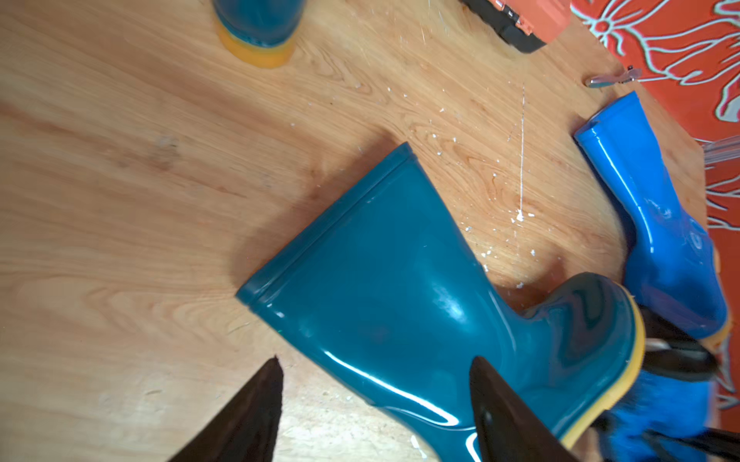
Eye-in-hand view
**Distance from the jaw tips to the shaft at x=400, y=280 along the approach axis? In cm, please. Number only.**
9.3

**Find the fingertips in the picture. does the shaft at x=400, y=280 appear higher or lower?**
higher

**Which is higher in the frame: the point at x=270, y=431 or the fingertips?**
the fingertips

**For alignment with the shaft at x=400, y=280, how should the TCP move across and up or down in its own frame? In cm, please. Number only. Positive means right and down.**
+2.0, +3.5

